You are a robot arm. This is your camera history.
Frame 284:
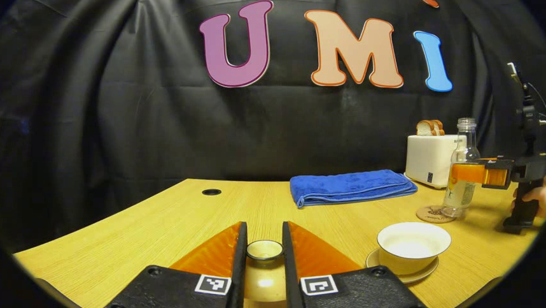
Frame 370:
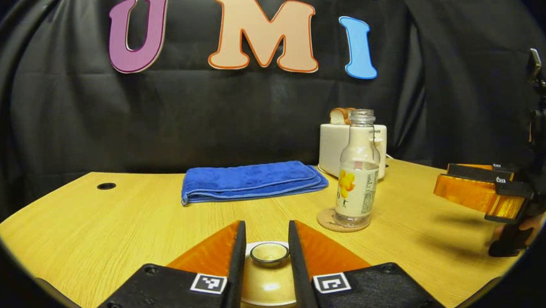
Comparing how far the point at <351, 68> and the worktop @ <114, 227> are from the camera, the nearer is the worktop @ <114, 227>.
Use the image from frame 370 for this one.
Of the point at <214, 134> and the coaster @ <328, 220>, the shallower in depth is the coaster @ <328, 220>.
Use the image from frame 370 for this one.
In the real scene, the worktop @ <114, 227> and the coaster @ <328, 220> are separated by 35.4 cm, point to point.
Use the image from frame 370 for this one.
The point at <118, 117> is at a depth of 48.6 cm.
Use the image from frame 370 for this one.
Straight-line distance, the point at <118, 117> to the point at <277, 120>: 51.0 cm.
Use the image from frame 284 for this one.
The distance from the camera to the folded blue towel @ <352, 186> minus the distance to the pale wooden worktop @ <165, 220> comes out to 20.6 cm.
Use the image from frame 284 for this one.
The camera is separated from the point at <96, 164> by 43.7 cm.
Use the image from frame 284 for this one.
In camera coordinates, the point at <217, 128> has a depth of 66.3 cm.
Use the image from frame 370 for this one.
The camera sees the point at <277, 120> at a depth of 62.1 cm.
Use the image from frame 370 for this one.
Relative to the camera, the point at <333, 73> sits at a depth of 62.2 cm.
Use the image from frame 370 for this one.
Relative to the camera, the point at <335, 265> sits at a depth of 9.3 cm.
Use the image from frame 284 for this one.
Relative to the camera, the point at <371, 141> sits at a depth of 63.6 cm.
